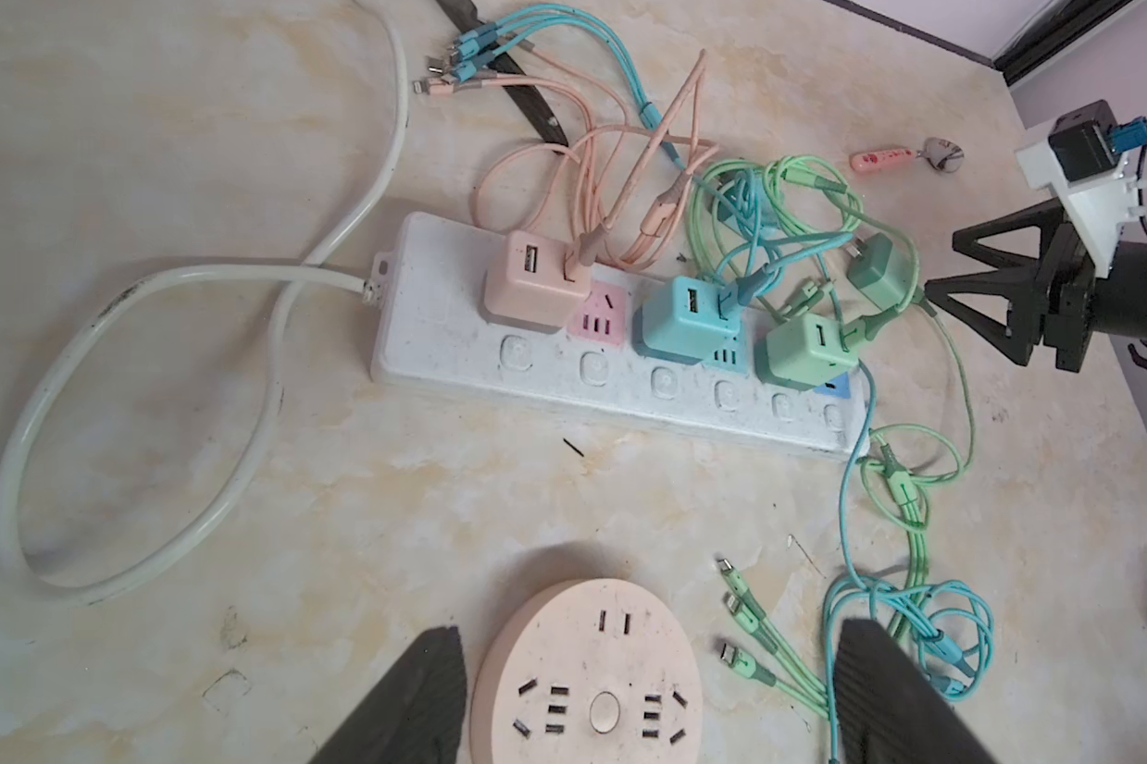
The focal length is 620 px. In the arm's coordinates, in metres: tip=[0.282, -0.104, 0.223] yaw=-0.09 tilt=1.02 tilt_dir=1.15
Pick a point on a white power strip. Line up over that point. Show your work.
White power strip: at (447, 348)
Spot straight below the gripper: (404, 654)
Gap right in the image ~ -0.007 m (measured in the arm's xy plane; from this camera angle, the point appears right of the landing spot)
Gap up in the image ~ 0.118 m
Image right, in the arm's axes = (cos(yaw), sin(yaw)) = (cos(-0.09), sin(-0.09)) = (0.996, -0.090)
Image up, in the arm's axes = (-sin(yaw), cos(yaw)) = (0.090, 0.996)
Move = gap right * image right + gap up * image up = -0.007 * (0.996, -0.090) + 0.118 * (0.090, 0.996) = (0.004, 0.118) m
Goal = tip + move = (0.282, -0.104) + (0.004, 0.118) = (0.286, 0.014) m
Length of the move = sqrt(0.004**2 + 0.118**2) = 0.118 m
Lined up before moving (within 0.02 m)? 0.118 >= 0.02, so no
